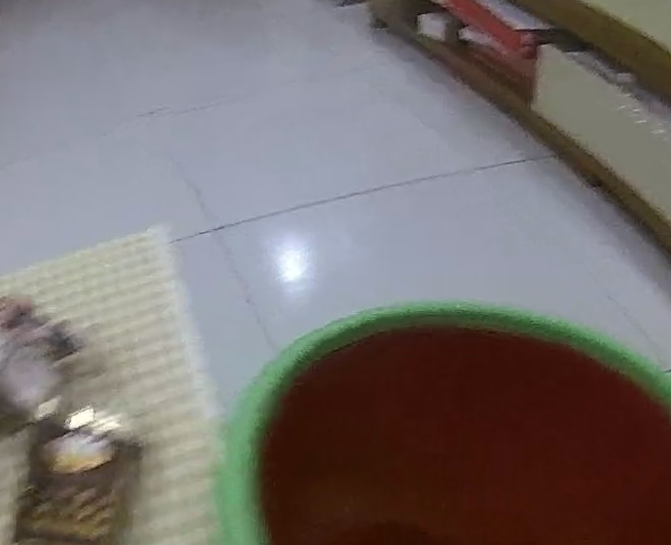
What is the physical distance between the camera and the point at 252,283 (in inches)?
41.35

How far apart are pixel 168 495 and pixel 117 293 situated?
15.2cm

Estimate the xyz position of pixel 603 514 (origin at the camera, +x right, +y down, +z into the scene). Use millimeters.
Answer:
(164, 128, 330)

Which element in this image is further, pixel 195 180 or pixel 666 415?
pixel 195 180

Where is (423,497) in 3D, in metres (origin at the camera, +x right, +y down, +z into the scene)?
(0.060, 0.140, 0.385)

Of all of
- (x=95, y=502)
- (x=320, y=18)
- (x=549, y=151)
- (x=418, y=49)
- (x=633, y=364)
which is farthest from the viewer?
(x=320, y=18)

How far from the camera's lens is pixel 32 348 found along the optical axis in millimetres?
286

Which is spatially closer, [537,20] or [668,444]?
[668,444]

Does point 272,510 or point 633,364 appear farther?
point 633,364

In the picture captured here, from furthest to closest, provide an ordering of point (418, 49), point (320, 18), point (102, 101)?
1. point (320, 18)
2. point (418, 49)
3. point (102, 101)

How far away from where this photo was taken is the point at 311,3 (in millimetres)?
2254

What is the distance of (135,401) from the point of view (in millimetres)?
312

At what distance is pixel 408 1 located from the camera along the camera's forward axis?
1.768m

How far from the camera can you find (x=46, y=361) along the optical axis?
0.285 metres

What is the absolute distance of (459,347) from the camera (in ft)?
1.143

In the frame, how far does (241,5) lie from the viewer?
2.279 meters

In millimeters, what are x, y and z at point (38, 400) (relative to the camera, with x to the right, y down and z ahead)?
(-142, 58, 275)

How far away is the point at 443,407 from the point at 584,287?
0.796 meters

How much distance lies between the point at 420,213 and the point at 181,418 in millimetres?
948

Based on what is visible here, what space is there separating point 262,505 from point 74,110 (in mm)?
1654

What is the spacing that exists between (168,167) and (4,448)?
1.125m

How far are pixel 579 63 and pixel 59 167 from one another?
117.3 centimetres

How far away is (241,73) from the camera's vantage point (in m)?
1.739
